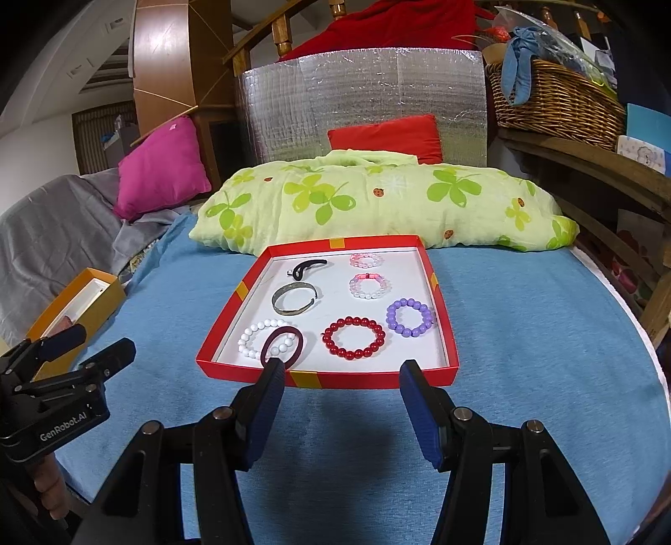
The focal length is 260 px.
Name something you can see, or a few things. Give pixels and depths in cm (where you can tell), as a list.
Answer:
- wicker basket (554, 101)
- maroon hair tie (282, 345)
- red bead bracelet (355, 338)
- metal bangle (295, 298)
- red tray (443, 310): 26.9 cm

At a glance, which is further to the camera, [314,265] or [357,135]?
[357,135]

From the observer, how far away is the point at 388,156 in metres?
0.686

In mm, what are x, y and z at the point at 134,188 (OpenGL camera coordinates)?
(-693, 362, -607)

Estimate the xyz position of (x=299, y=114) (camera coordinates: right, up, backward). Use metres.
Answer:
(-0.163, 0.735, -0.846)

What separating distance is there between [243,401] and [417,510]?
0.160m

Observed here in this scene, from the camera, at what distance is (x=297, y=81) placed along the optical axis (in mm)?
745

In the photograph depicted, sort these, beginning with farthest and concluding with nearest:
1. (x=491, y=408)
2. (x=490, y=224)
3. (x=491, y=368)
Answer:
1. (x=490, y=224)
2. (x=491, y=368)
3. (x=491, y=408)

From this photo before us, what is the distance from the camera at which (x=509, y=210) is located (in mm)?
373

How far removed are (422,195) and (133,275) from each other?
71.7 cm

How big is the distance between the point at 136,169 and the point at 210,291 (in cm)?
70.2

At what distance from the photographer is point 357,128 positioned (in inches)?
32.37

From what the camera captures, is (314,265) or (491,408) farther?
(314,265)

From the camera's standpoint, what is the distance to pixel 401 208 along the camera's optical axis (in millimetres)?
414

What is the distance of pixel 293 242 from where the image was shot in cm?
44.4

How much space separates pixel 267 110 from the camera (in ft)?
2.752

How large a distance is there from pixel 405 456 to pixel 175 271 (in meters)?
0.578

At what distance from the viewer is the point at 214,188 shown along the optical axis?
873 mm
